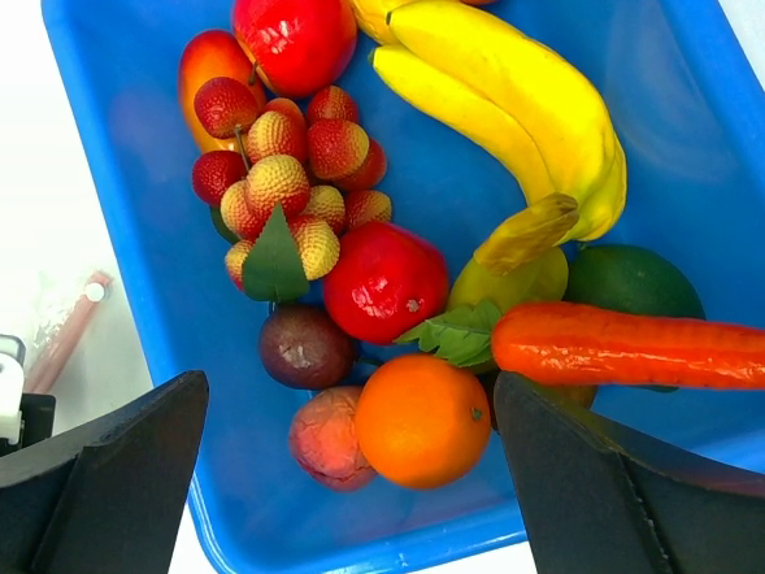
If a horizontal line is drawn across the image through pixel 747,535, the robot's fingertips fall above it.
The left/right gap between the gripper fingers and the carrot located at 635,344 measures 12.9 cm to the right.
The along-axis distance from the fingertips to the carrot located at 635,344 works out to 5.6 cm.
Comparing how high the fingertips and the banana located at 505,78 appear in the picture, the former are lower.
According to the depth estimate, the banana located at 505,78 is 28.8 cm from the camera.
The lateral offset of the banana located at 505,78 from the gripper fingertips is 8.9 cm to the right.
